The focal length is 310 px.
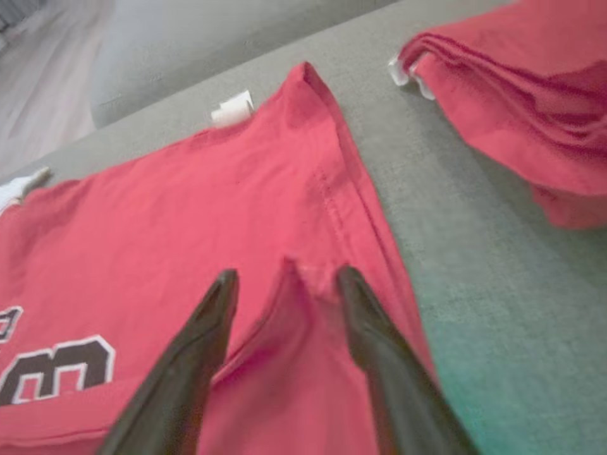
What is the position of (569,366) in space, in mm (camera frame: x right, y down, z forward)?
(93, 48, 107)

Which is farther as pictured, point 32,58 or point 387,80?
point 32,58

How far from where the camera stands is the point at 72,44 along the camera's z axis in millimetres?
1811

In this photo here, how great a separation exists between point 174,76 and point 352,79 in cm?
30.5

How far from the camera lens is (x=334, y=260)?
143mm

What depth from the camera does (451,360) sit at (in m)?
0.115

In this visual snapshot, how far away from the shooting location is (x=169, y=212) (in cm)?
18.6

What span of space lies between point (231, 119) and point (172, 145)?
46mm

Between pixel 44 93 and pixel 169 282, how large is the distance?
197.7cm

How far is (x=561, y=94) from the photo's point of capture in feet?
0.334

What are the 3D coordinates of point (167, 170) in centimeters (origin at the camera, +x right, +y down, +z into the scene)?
(-9.1, -3.8, 20.7)

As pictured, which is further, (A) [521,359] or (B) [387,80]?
(B) [387,80]

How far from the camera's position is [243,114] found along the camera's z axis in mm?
216

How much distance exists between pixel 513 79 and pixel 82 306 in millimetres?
226

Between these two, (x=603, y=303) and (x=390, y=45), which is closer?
(x=603, y=303)

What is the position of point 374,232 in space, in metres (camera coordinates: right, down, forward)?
(0.032, 0.002, 0.144)

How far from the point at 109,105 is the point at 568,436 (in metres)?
0.554

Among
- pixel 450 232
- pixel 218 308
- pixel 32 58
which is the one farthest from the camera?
pixel 32 58

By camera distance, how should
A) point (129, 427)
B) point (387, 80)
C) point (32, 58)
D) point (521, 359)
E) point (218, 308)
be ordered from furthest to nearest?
1. point (32, 58)
2. point (387, 80)
3. point (521, 359)
4. point (218, 308)
5. point (129, 427)

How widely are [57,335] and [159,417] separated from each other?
0.154 metres

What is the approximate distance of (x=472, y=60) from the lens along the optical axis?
4.92 inches

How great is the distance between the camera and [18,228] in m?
0.201

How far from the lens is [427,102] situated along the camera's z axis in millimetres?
189
